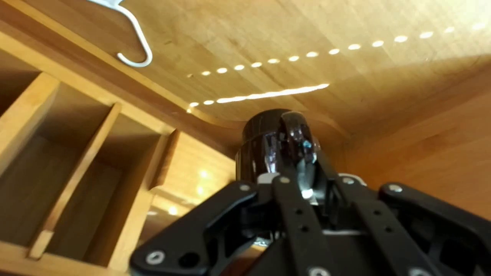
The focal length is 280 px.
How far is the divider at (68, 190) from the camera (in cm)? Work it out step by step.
Actual size ≈ 17.2 cm
Opposite edges: (32, 258), (117, 102)
Size in pixels = sqrt((117 - 32)^2 + (258 - 102)^2) = 178 px
Distance = focal length * actual size / size in pixels = 280 * 17.2 / 178 = 27.1 cm
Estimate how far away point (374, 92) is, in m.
0.473
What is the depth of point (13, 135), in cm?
25.2
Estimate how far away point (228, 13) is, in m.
0.392
